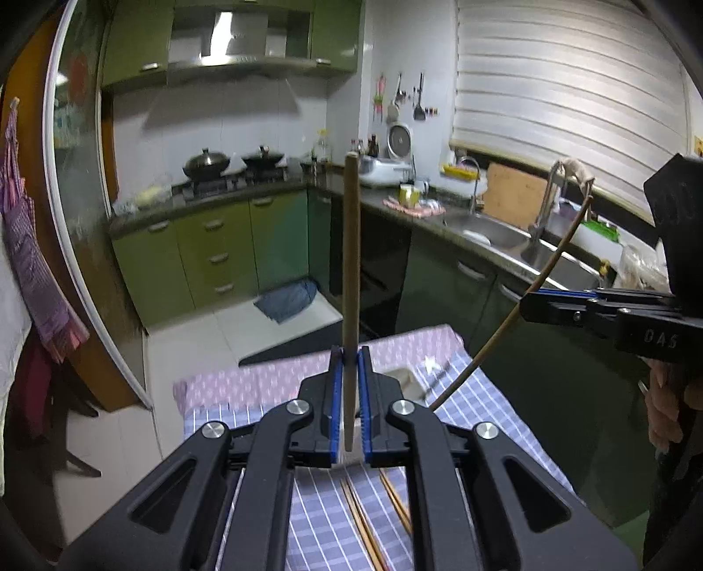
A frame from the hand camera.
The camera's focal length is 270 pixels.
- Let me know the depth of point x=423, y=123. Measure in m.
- 1.415 m
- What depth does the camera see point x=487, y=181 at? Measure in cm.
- 126.1 cm
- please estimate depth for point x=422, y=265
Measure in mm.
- 1087 mm
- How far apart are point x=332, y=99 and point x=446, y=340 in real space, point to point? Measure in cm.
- 216.2 cm
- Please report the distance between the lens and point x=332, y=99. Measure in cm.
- 186.4 cm
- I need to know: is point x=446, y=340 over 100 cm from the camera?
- Nope
